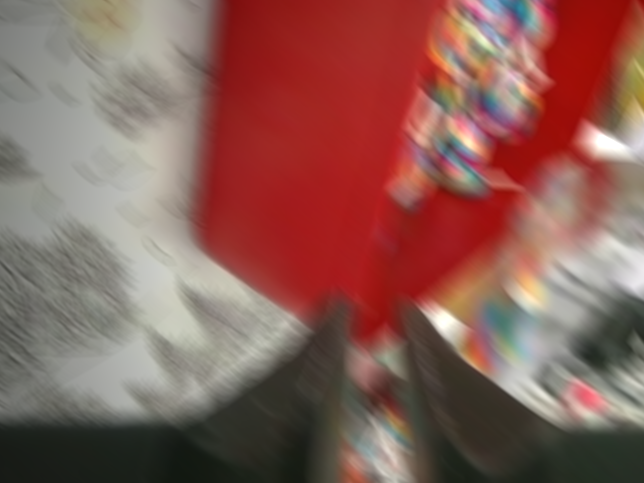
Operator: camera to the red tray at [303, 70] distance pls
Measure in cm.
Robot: 14.8 centimetres
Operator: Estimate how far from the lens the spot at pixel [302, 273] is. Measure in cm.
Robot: 17.1 centimetres
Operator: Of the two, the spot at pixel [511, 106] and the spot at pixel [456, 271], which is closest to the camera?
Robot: The spot at pixel [456, 271]
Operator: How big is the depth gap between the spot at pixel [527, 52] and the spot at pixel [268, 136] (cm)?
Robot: 11.4 centimetres
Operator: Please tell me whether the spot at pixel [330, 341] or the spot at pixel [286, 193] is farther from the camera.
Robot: The spot at pixel [286, 193]
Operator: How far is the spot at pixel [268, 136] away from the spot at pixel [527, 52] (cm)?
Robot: 16.5 centimetres
